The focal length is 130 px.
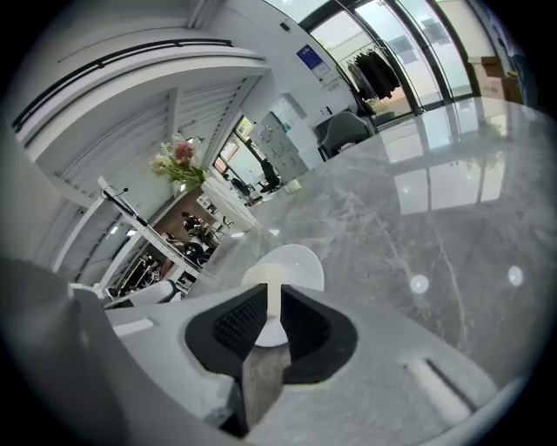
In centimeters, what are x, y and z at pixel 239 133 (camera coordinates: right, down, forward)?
(-119.9, -298.2, 385.3)

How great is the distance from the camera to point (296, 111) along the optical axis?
214.8 centimetres

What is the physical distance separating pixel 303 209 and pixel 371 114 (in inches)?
118.95

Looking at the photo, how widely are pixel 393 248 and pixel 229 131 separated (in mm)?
5110

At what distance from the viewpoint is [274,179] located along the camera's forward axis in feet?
12.586

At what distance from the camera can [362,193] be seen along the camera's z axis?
0.676 feet

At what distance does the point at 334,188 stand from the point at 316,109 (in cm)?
301.6

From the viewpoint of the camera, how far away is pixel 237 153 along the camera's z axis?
453.5 centimetres

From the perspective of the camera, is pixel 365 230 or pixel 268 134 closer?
pixel 365 230

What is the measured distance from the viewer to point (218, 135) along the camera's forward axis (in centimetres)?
384.4

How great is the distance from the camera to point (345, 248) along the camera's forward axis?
16.1cm

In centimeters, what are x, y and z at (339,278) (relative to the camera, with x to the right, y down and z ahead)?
(7.5, 6.5, 13.7)

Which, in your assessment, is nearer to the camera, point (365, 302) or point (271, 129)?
point (365, 302)

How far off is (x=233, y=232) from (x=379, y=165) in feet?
1.842

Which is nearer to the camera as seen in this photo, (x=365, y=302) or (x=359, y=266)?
(x=365, y=302)

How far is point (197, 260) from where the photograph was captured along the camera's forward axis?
3.483 feet

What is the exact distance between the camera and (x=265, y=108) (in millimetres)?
2641
